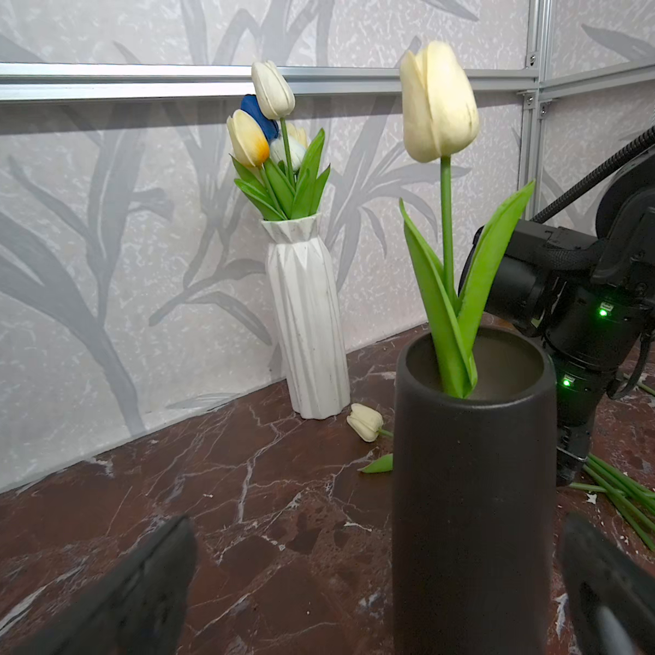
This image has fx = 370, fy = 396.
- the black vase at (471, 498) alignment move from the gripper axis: right by 0.041 meters and down by 0.039 meters
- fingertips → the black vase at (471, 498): 0.071 meters
